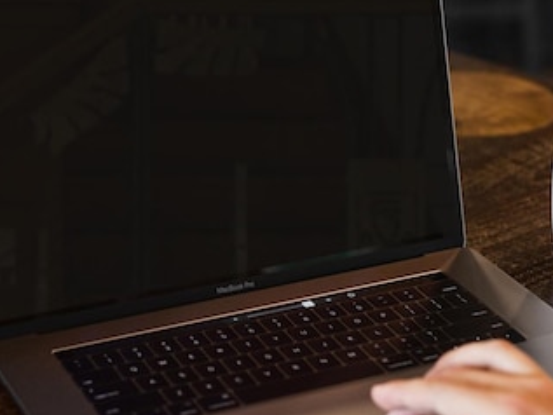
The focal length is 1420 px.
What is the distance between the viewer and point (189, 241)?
3.45 feet

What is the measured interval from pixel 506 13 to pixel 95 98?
2252 mm

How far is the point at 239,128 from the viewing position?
1.08 meters

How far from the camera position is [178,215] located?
41.5 inches

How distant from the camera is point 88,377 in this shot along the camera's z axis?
0.95 meters

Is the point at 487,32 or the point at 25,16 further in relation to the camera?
the point at 487,32

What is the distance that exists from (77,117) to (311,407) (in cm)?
28

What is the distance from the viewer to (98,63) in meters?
1.04

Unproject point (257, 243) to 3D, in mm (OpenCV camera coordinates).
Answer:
(-15, 27, 1072)

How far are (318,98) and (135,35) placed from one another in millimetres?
152

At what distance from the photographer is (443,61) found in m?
1.13

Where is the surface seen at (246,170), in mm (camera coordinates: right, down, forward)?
(-23, -28, 1080)

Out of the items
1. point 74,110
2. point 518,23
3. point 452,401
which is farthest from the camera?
point 518,23

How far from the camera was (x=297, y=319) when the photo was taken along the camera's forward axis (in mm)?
1029

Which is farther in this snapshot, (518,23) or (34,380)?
(518,23)

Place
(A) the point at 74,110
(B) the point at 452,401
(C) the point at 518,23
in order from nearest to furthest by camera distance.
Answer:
(B) the point at 452,401
(A) the point at 74,110
(C) the point at 518,23

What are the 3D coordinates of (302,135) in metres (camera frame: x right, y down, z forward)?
(0.02, -0.06, 1.10)

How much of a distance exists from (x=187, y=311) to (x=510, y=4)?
2280 mm

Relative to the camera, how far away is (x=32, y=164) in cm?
101

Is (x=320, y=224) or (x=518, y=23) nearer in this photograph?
(x=320, y=224)

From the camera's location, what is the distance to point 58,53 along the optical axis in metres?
1.02

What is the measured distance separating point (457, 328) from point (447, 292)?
5 cm

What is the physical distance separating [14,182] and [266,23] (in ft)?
0.76
